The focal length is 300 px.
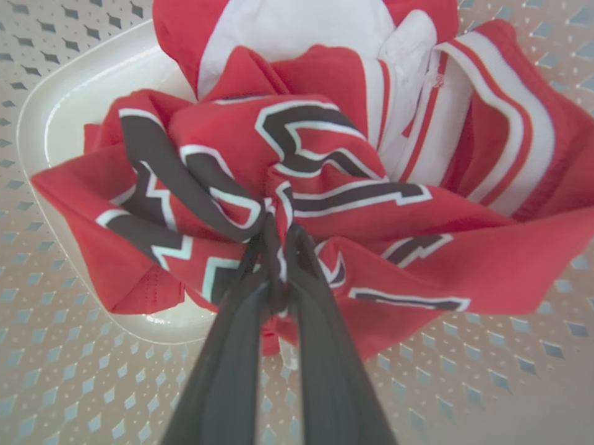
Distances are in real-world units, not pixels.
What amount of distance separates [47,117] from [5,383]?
5.36 inches

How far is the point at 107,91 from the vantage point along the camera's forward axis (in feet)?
0.572

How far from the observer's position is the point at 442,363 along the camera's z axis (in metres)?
0.150

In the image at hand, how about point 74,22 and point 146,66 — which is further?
point 146,66

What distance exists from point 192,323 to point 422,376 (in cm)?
14.3

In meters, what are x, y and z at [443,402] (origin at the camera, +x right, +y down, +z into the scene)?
(0.065, 0.079, 0.137)

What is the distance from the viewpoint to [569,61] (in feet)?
0.419

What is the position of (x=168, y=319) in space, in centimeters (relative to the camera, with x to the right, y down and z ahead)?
(-8.7, 6.5, 20.4)

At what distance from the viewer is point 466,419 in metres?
0.128

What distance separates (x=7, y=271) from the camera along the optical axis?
136 millimetres

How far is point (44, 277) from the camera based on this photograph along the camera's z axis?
0.153 metres

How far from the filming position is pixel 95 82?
171 millimetres

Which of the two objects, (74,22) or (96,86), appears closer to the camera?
(74,22)

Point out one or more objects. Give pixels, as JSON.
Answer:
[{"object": "clothes", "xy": [325, 185]}]

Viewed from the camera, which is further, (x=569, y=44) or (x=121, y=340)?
(x=121, y=340)

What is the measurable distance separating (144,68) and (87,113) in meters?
0.044

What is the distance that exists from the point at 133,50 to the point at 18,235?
0.117 metres

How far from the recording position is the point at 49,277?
15.5cm
